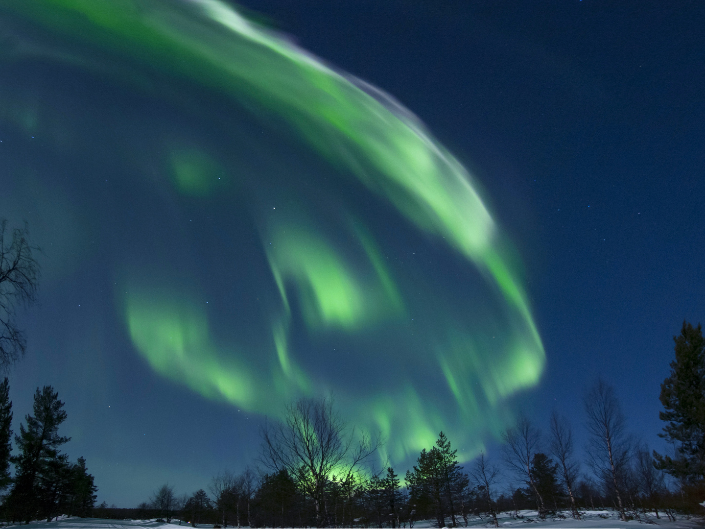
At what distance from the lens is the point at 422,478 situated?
55.0m

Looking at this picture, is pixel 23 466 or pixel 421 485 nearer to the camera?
pixel 23 466

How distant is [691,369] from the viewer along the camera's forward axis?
2516 centimetres

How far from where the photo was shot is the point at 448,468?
5306 centimetres

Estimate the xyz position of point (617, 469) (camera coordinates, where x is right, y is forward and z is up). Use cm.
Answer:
(2653, 3812, -2049)

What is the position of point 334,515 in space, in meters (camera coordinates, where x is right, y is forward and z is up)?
(-1.73, 38.70, -24.82)

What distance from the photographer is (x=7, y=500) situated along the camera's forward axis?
115 feet

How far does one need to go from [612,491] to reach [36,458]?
2393 inches

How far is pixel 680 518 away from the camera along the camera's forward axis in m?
32.1

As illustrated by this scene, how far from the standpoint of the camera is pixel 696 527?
23554 millimetres

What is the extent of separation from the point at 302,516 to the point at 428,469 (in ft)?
76.3

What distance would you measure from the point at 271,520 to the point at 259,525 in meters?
3.38

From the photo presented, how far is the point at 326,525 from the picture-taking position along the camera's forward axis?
75.7ft

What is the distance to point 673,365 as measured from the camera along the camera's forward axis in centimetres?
2619

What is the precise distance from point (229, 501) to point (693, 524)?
227 ft

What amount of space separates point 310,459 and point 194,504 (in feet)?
238

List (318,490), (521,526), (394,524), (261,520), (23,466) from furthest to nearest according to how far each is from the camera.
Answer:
(261,520) > (394,524) > (23,466) > (521,526) > (318,490)

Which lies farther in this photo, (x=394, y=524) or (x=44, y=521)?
(x=394, y=524)

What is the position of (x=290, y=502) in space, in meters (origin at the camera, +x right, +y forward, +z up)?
(-9.19, 59.02, -35.74)

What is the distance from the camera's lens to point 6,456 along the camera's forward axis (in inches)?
1340

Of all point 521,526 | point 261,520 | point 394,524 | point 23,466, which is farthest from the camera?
point 261,520

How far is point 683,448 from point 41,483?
54921 mm
